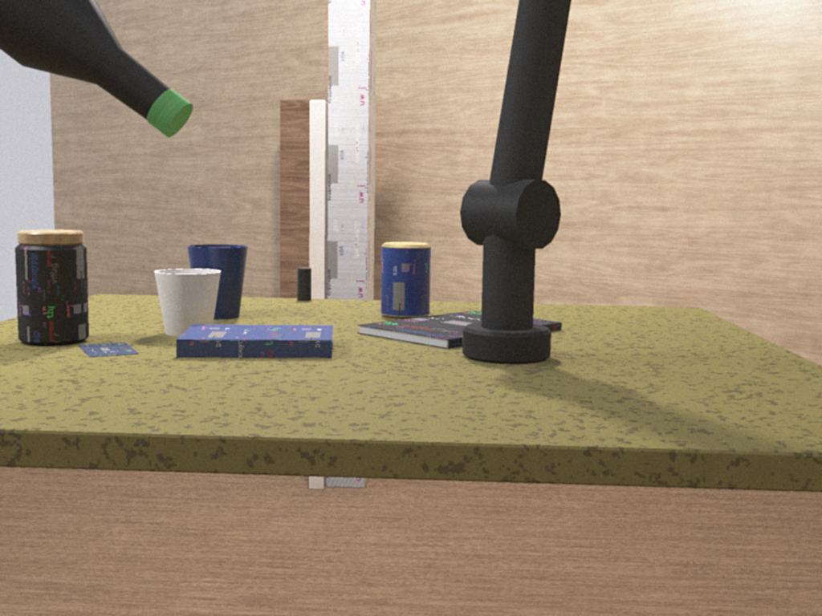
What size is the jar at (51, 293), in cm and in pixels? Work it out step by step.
Real size ≈ 13.5 cm
Edges: (50, 230), (53, 346)
Size in the image = √((53 - 50)² + (346 - 230)²) = 116 px
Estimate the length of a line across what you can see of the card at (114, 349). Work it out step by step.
Real size ≈ 5.4 cm
Edges: (84, 351), (133, 348)
Size in the image = √((133 - 84)² + (351 - 348)²) = 49 px
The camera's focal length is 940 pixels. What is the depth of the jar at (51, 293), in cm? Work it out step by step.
Depth = focal length · real size / size in the image = 940 · 13.5 / 116 = 109.4 cm
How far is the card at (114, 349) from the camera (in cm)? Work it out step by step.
Depth = focal length · real size / size in the image = 940 · 5.4 / 49 = 103.6 cm
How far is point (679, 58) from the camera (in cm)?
337.4
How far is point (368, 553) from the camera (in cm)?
249.3
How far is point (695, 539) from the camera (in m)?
2.637
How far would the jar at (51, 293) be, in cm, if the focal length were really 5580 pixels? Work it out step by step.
Depth = focal length · real size / size in the image = 5580 · 13.5 / 116 = 649.4 cm
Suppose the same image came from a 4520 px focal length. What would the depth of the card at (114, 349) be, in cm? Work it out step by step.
Depth = focal length · real size / size in the image = 4520 · 5.4 / 49 = 498.1 cm
